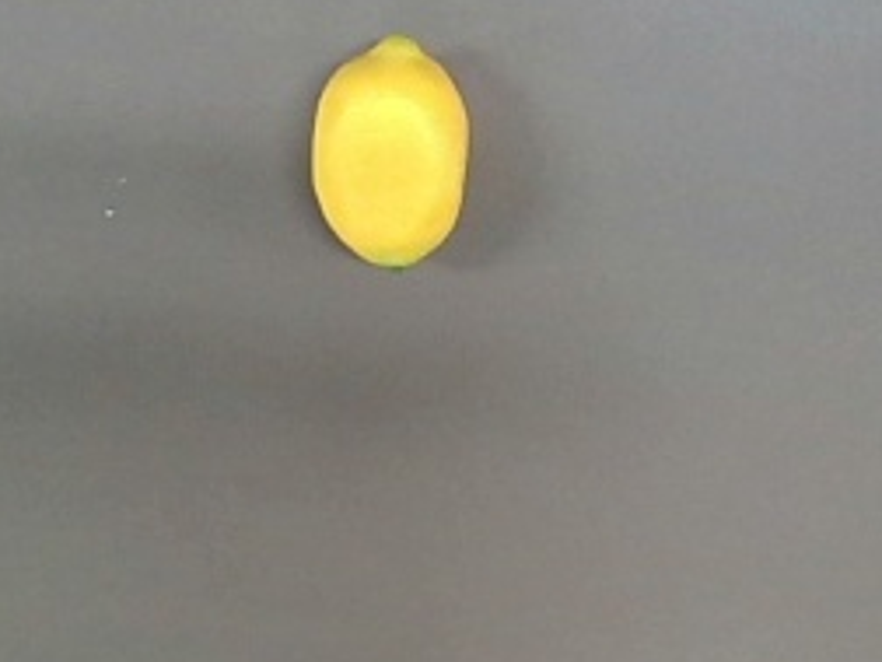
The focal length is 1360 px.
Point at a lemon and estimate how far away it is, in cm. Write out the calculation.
Position in the image: (386, 117)
Edges: (390, 36), (390, 264)
Size in pixels = 264 - 36 = 228 px
Real size: about 8.8 cm
Distance = focal length * real size / size in pixels = 1360 * 8.8 / 228 = 52.5 cm
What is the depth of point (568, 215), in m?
0.57
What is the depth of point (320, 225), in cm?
57.5
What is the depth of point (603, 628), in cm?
61.0
